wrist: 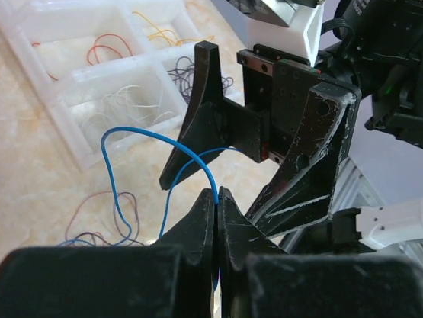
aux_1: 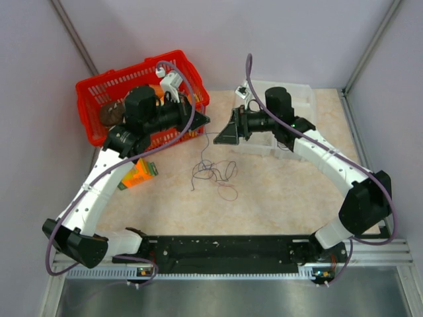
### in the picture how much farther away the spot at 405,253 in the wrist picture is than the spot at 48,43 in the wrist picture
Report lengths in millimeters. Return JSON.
{"value_mm": 327}

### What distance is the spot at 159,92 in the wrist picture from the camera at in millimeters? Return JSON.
{"value_mm": 509}

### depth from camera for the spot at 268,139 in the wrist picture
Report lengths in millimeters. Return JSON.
{"value_mm": 247}

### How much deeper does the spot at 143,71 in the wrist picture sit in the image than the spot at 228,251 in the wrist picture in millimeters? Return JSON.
{"value_mm": 432}

